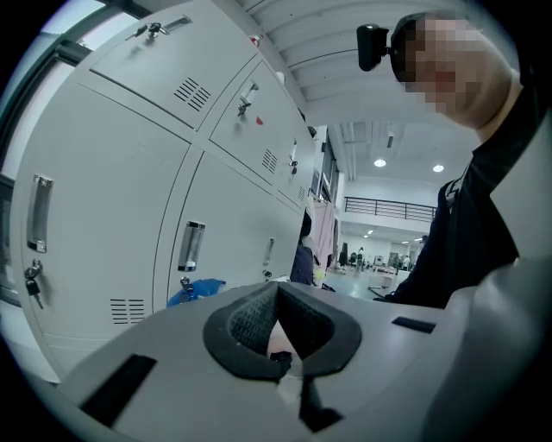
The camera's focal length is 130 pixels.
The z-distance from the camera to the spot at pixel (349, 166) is 4.319m.
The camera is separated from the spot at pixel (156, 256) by 0.186m.
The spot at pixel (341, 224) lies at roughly 4.805m from the camera.
